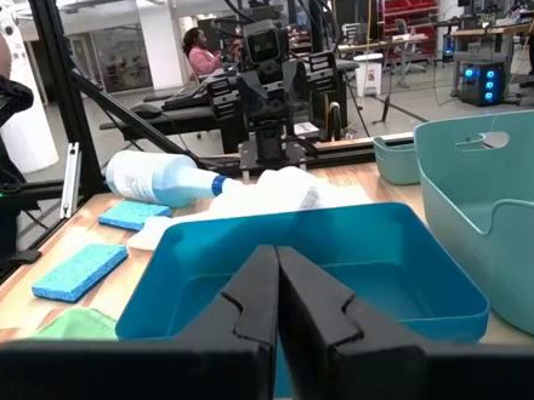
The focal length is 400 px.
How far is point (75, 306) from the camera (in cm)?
42.6
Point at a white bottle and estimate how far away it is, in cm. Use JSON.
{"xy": [159, 178], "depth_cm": 63.0}
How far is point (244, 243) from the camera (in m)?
0.433
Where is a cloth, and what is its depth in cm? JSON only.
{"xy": [81, 324], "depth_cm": 38.4}
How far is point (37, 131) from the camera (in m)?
4.203
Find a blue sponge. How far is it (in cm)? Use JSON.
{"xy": [70, 279], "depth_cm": 45.4}
